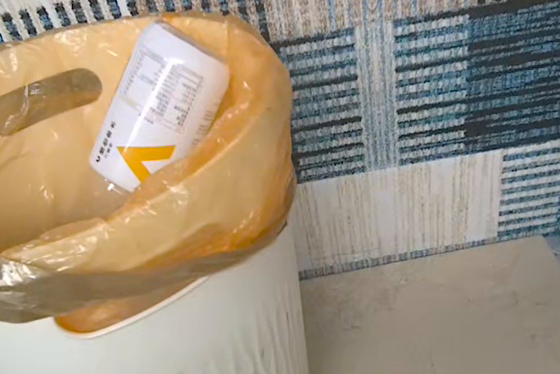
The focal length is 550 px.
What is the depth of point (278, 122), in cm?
29.4
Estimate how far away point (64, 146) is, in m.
0.456
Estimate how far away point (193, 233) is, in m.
0.259
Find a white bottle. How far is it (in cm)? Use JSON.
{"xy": [171, 92], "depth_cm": 36.1}
